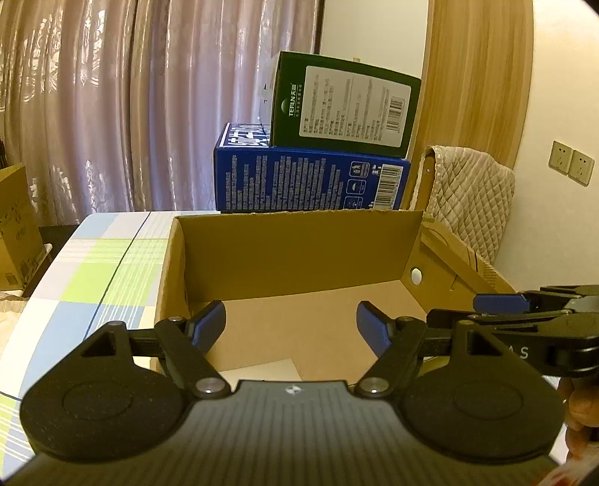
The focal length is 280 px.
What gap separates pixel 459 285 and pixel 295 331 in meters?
0.215

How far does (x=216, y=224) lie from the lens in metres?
0.296

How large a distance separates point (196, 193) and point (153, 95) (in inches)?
21.64

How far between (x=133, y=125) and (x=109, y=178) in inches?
13.31

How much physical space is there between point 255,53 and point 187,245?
1140mm

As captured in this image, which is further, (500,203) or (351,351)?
(500,203)

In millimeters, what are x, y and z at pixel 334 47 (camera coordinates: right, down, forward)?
(171, -780, 947)

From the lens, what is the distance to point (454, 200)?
2.091ft

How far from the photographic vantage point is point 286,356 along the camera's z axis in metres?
0.297

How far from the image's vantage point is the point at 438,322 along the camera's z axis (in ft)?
0.577

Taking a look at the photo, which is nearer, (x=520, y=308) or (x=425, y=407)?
(x=425, y=407)

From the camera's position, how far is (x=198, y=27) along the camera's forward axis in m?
0.953

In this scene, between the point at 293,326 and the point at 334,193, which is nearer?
the point at 293,326

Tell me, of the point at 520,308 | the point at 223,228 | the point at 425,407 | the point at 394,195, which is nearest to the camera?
the point at 425,407

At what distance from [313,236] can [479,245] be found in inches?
26.96

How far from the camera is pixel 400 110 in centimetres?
33.9

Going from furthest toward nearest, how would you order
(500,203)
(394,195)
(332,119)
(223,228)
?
(500,203), (394,195), (332,119), (223,228)

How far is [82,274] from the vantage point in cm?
35.3

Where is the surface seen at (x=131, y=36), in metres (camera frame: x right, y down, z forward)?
(-0.730, -0.912, 0.860)

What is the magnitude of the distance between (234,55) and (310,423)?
4.465ft

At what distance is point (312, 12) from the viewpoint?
99.7 cm

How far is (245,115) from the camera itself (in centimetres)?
121.7

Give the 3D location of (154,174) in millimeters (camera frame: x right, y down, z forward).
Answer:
(-682, -310, 1240)
